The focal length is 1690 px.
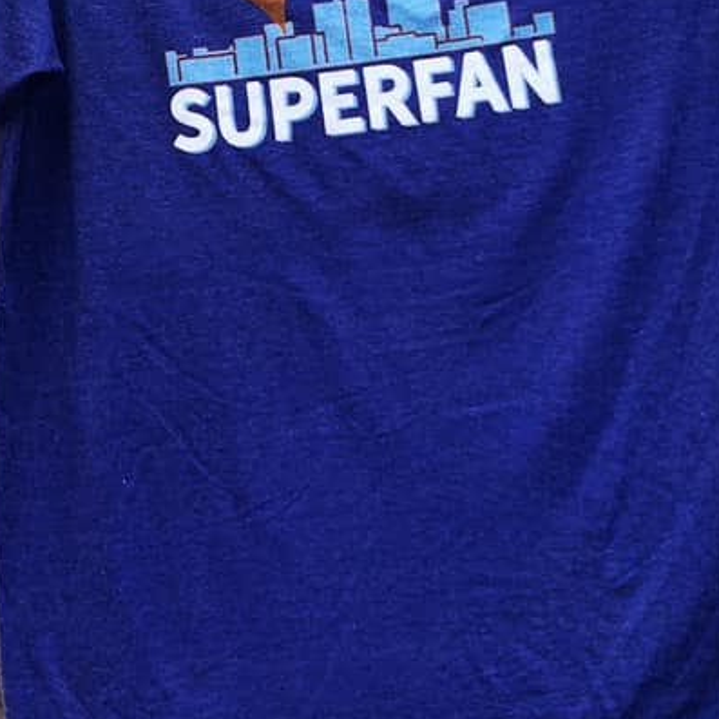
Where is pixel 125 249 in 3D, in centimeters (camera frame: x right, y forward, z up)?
(-23, 164, 11)

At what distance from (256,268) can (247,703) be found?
416 millimetres

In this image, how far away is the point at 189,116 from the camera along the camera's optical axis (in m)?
1.65

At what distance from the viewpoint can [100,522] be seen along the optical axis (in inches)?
65.0

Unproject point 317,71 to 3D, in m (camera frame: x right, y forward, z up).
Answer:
(-0.04, 1.67, 0.29)

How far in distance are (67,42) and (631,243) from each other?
591 mm

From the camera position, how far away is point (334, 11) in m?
1.67

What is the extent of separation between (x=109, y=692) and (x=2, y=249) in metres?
0.45

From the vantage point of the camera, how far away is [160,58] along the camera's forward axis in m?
1.66

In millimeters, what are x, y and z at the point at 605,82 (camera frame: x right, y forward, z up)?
(244, 1690, 276)

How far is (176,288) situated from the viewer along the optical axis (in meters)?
1.64

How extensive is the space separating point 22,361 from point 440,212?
1.46ft

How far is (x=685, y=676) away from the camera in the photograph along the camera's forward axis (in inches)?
64.5

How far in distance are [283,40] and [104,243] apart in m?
0.27

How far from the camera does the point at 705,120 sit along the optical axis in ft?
5.55

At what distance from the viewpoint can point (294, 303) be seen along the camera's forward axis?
64.8 inches

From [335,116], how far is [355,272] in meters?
0.16

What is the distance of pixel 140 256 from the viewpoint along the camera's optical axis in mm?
1644
